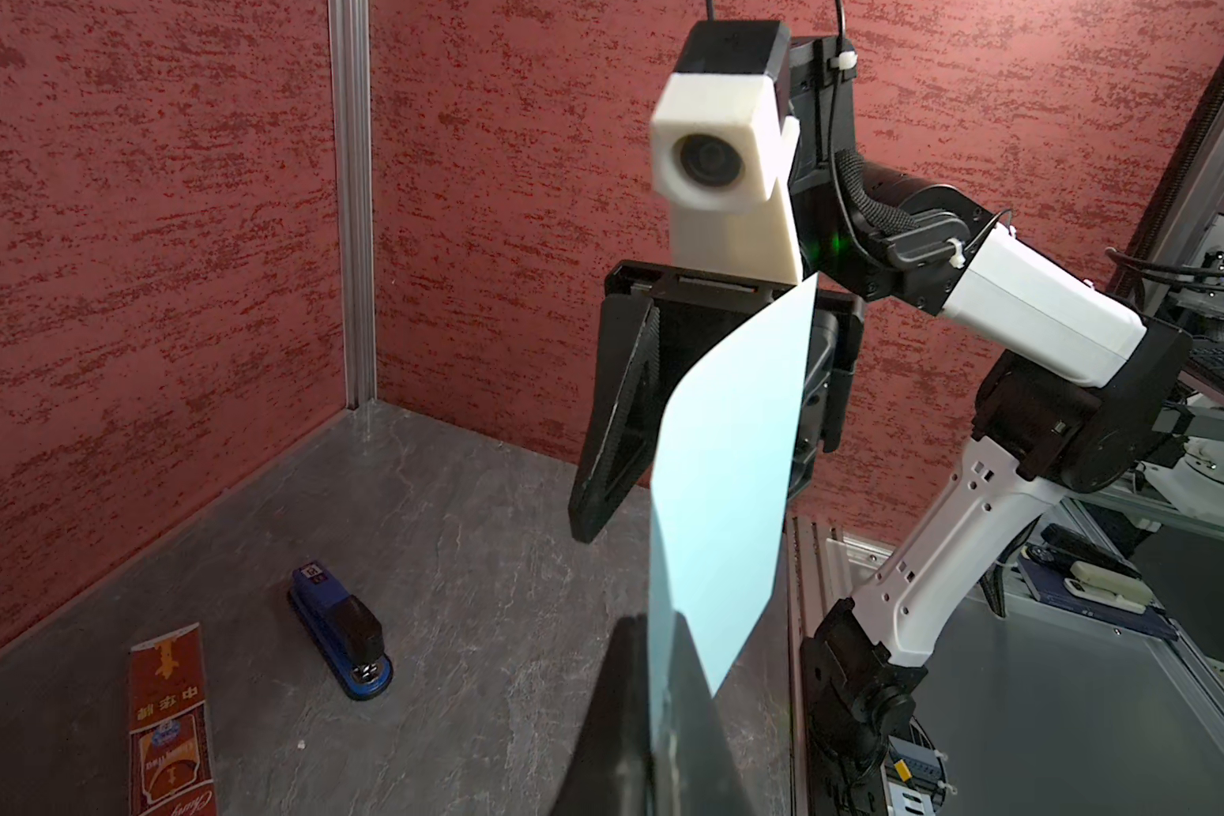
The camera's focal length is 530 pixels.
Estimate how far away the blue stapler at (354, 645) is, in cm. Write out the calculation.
Real span ≈ 14.9 cm
Edges: (305, 564), (382, 690)
Apparent span = √((382 - 305)² + (690 - 564)²) = 148 px
Depth = focal length · real span / apparent span = 530 · 14.9 / 148 = 53.4 cm
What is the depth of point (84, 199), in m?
0.477
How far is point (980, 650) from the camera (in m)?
0.681
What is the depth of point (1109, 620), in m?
0.763
